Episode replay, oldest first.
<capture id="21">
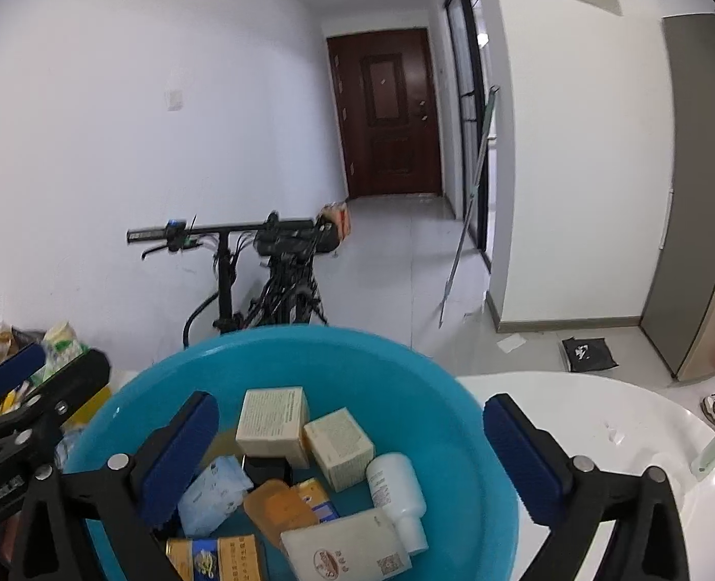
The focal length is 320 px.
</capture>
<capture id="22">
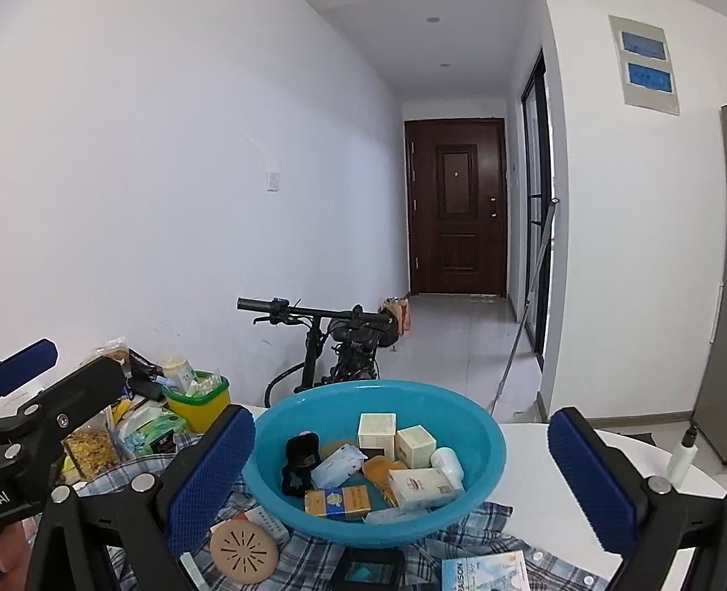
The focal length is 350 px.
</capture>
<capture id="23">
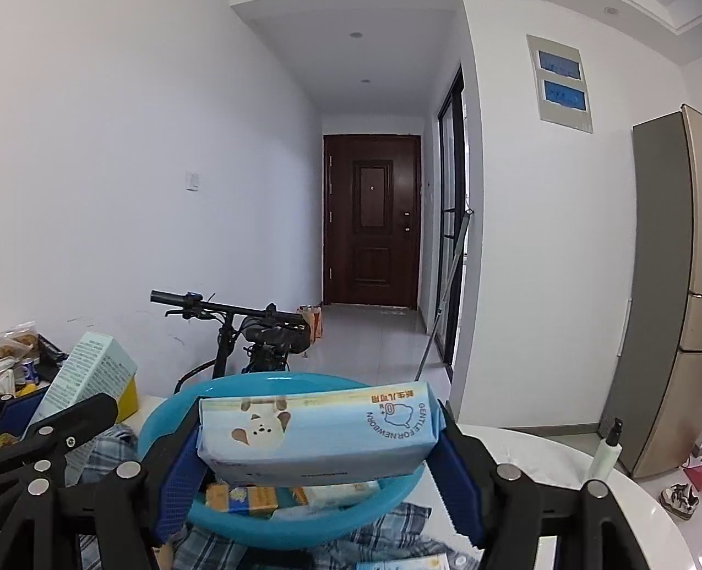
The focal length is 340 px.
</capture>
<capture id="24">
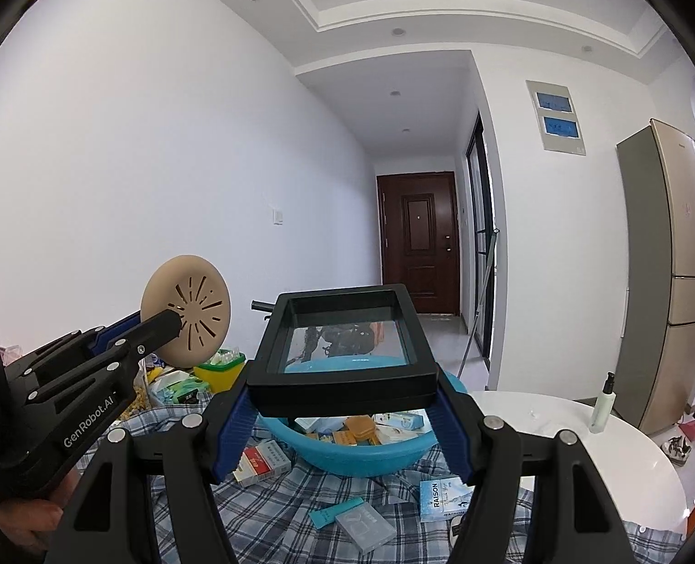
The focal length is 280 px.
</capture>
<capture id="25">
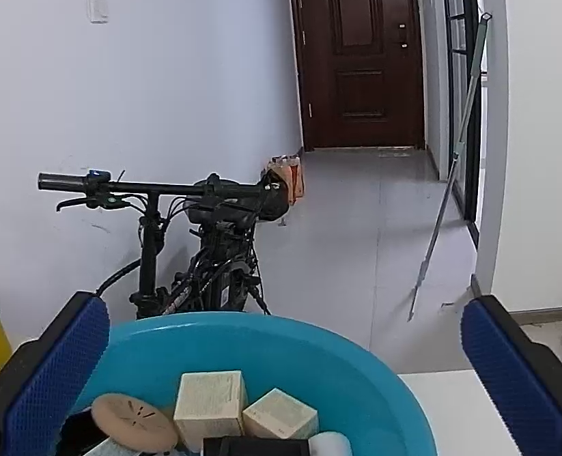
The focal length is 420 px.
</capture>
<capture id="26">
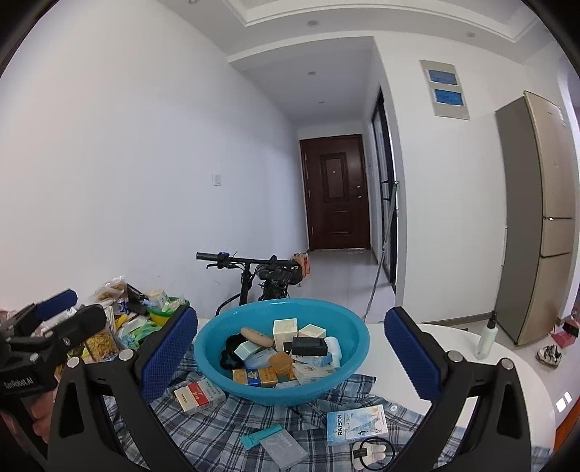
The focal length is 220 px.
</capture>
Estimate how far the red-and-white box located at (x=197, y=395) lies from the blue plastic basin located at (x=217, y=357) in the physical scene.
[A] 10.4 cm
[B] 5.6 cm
[A]
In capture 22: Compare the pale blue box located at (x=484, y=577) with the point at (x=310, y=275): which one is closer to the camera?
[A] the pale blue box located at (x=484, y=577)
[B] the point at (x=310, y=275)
[A]
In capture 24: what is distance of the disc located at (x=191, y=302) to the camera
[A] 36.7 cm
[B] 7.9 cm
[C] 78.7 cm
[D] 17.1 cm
[D]
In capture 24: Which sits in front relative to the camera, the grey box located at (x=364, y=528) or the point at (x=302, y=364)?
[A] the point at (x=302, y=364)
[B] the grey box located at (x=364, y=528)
[A]
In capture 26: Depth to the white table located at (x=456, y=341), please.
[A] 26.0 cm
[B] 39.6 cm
[B]
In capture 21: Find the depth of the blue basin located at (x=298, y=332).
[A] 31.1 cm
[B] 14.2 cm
[A]
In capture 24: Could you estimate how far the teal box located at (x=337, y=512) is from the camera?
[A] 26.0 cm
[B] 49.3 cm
[A]
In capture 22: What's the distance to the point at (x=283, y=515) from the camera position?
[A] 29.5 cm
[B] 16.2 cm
[A]
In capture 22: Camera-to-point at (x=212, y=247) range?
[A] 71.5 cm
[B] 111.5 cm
[B]
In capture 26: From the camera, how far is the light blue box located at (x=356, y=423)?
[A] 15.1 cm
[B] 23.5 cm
[B]
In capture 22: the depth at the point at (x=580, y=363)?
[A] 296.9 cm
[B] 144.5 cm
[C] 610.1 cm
[B]
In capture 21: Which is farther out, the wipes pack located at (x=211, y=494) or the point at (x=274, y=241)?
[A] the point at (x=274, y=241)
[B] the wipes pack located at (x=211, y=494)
[A]
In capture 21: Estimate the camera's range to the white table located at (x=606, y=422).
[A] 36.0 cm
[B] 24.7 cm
[B]
